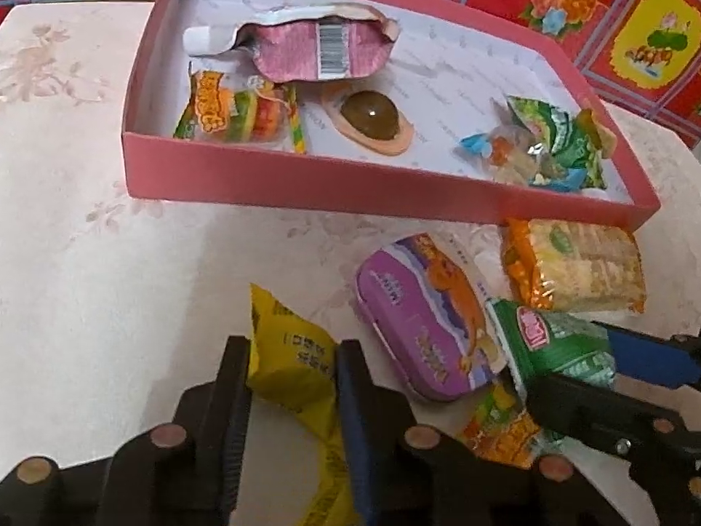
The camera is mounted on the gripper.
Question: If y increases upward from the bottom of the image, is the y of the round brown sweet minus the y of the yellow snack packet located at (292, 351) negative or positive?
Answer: positive

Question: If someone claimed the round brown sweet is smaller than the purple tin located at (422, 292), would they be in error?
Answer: no

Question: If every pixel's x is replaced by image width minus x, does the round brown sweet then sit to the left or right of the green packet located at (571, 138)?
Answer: right

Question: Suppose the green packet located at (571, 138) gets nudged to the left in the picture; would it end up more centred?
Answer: yes

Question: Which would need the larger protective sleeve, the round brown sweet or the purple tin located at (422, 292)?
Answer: the purple tin

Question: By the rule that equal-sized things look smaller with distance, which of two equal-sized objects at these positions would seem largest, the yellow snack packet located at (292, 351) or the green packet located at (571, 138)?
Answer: the yellow snack packet

